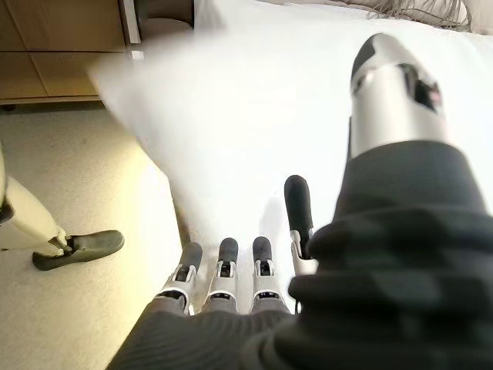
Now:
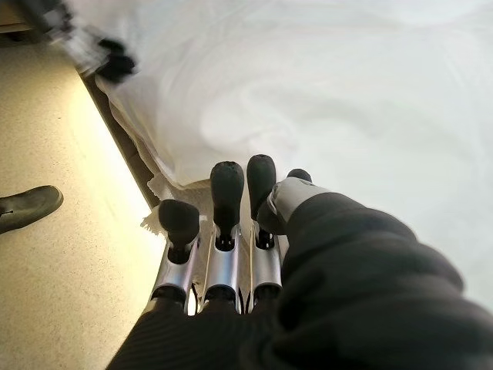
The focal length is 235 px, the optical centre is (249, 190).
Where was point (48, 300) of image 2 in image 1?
[89, 330]
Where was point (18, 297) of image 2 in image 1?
[69, 322]
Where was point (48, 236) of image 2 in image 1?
[103, 273]
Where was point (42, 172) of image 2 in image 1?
[113, 218]
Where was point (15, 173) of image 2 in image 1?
[94, 216]
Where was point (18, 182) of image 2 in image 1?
[93, 224]
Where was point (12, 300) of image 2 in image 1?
[64, 323]
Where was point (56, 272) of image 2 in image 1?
[101, 306]
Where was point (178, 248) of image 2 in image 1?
on the gripper
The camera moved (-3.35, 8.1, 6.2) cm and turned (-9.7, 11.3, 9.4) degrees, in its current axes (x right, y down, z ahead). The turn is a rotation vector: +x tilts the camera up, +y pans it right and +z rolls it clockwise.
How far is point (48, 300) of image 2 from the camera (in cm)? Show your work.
In image 1: (89, 330)
Lens distortion: small
With the camera's turn undone = (89, 330) rotated by (9.7, -11.3, -9.4) degrees = (57, 326)
Shift in y = 326 − 300 = 26 px
Pixels from centre = 326 − 190 = 136 px
Depth = (focal length × move down − pixels from centre × move ahead) ÷ shift = (235 × 8.1 − 136 × 6.2) ÷ 26 = (1903.5 − 843.2) ÷ 26 = 1060.3 ÷ 26 = 40.8 cm
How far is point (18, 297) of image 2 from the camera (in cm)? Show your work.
In image 1: (69, 322)
Lens distortion: too large to triangulate
Depth ≈ 40.0 cm
